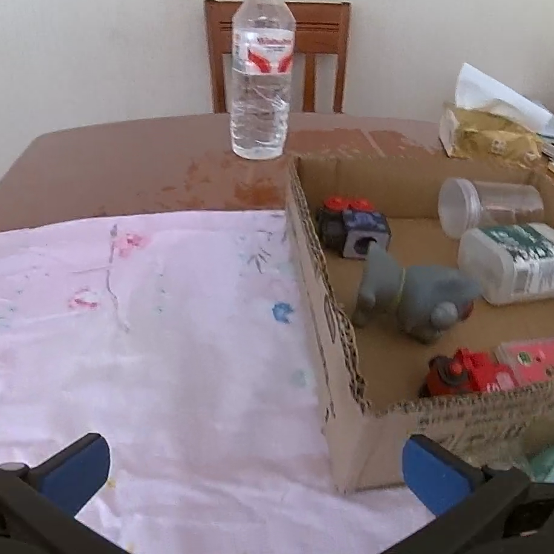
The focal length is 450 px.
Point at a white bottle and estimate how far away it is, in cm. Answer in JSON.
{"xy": [262, 24], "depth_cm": 38.0}
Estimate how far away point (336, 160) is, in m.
0.340
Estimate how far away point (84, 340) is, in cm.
28.5
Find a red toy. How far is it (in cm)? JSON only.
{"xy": [471, 371], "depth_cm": 22.3}
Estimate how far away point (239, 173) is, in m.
0.465
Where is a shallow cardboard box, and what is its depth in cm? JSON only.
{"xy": [488, 423], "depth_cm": 17.9}
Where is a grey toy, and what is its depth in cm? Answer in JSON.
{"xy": [430, 300], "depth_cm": 23.5}
